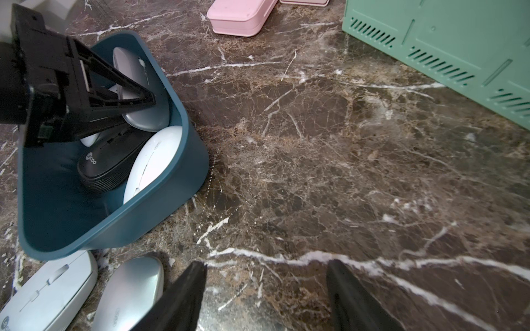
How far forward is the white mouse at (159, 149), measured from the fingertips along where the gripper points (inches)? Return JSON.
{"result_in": 4.6}

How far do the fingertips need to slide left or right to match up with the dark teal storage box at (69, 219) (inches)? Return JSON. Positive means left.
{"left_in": 7.4}

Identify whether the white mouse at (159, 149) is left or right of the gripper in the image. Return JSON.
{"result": "left"}

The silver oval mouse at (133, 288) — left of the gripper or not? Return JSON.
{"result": true}

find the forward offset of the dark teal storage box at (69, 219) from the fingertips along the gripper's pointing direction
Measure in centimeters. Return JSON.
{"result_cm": 7.4}

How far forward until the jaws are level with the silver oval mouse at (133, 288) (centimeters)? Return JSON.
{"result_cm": 3.6}

